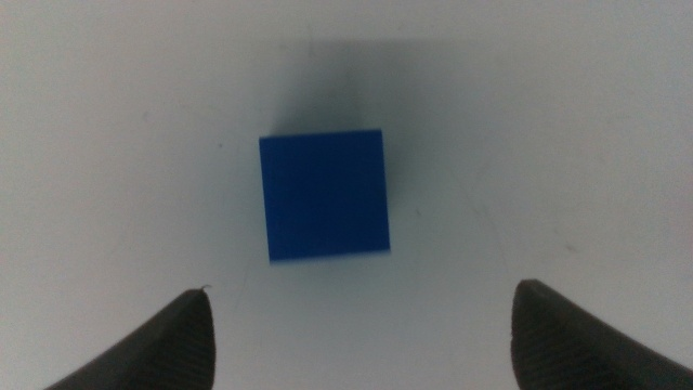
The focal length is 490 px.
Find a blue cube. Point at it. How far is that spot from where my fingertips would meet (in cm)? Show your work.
Where the fingertips would meet: pixel (362, 323), depth ≈ 11.9 cm
Blue cube: pixel (323, 168), depth ≈ 19.4 cm
Forward = object depth − fingertip depth = 19.4 − 11.9 = 7.5 cm
Right of the fingertips ≈ -1.3 cm
Down from the fingertips ≈ -4.2 cm
Distance = √(forward² + right² + down²) = √(7.5² + (-1.3)² + (-4.2)²) = 8.7 cm
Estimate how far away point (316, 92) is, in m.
0.242
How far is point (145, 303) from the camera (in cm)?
24.0
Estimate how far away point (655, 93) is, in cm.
26.2
